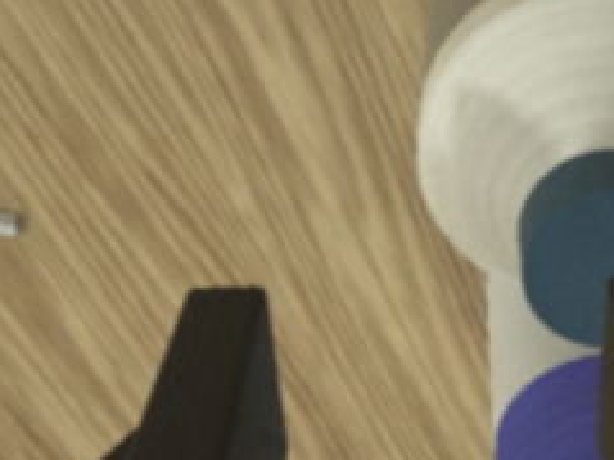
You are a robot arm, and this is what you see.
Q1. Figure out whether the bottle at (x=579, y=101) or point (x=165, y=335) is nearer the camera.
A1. bottle at (x=579, y=101)

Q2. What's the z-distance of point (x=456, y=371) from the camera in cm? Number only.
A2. 32.7

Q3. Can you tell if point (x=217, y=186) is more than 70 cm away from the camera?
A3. No.

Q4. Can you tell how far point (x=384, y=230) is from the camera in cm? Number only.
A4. 30.2

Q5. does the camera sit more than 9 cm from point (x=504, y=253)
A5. Yes.

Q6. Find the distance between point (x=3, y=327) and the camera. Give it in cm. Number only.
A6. 34.2

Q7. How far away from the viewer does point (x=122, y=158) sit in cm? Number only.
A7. 30.2

